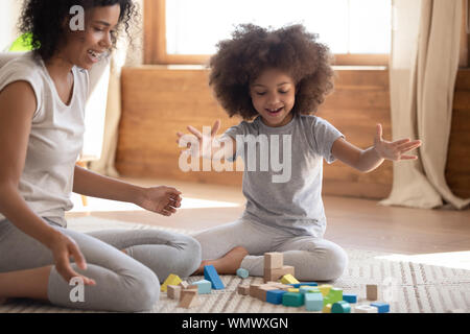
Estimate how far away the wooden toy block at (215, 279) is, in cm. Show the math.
Edges: (205, 265), (219, 289)
True size ≈ 6.9 cm
Apparent size = sqrt((219 - 205)^2 + (289 - 265)^2) = 28 px
Focal length ≈ 1320 px
Distance = focal length * true size / apparent size = 1320 * 6.9 / 28 = 325.3 cm
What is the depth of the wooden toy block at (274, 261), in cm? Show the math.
Edges: (264, 260), (283, 260)
True size ≈ 4.8 cm
Apparent size = 283 - 264 = 19 px
Distance = focal length * true size / apparent size = 1320 * 4.8 / 19 = 333.5 cm
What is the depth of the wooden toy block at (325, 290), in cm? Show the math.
Edges: (318, 287), (332, 287)
True size ≈ 3.3 cm
Apparent size = 332 - 318 = 14 px
Distance = focal length * true size / apparent size = 1320 * 3.3 / 14 = 311.1 cm
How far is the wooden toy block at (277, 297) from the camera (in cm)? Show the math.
Edges: (267, 291), (286, 291)
True size ≈ 4.6 cm
Apparent size = 286 - 267 = 19 px
Distance = focal length * true size / apparent size = 1320 * 4.6 / 19 = 319.6 cm
